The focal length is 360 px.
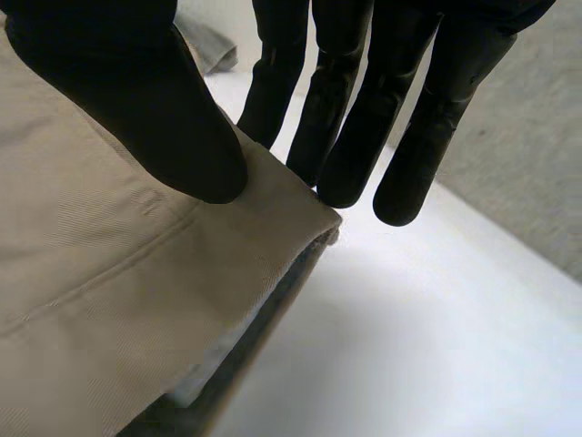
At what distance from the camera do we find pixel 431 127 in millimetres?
119

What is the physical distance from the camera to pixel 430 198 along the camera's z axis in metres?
0.47

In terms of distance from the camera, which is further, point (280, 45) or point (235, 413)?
point (280, 45)

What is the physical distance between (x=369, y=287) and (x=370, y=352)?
0.05m

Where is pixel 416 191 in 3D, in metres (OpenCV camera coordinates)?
(0.044, -0.008, 0.122)

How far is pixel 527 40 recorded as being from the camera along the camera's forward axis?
1.641ft

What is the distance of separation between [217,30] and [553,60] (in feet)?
1.66

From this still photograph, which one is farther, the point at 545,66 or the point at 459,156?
the point at 459,156

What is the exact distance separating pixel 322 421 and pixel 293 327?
43mm

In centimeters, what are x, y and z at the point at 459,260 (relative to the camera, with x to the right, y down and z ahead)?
(15.4, 4.1, 32.1)

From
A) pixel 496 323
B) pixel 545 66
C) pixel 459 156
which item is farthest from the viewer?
pixel 459 156

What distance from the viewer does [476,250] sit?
0.37m

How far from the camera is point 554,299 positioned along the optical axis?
344mm

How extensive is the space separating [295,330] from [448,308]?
0.13 m

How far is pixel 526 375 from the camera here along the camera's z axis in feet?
0.68

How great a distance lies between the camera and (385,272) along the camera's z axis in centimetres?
24.1

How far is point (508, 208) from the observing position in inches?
19.96

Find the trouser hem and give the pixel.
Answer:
(136, 263)
